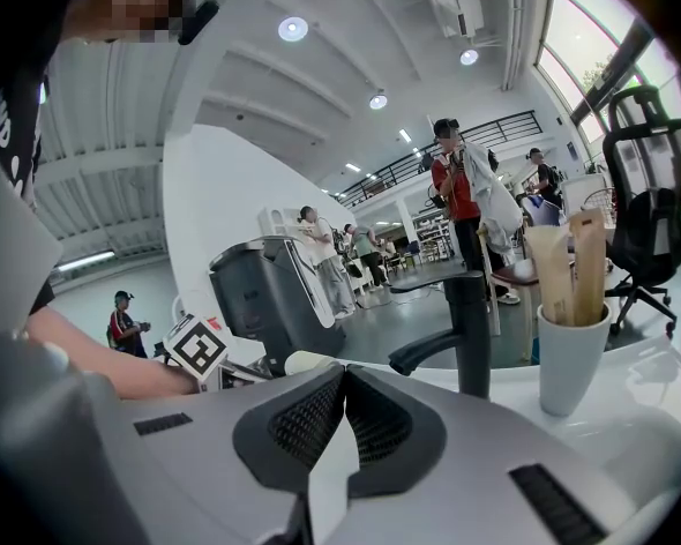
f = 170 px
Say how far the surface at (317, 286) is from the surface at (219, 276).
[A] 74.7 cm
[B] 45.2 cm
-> [A] 74.7 cm
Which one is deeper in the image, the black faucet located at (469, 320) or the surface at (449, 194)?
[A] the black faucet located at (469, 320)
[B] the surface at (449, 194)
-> [B] the surface at (449, 194)
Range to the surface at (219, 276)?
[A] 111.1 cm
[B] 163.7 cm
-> [A] 111.1 cm
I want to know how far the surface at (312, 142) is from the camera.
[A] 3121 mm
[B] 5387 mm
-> [B] 5387 mm
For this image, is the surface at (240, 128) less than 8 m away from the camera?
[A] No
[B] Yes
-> [B] Yes
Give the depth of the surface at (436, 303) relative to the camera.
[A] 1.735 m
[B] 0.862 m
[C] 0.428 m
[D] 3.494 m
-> [A] 1.735 m
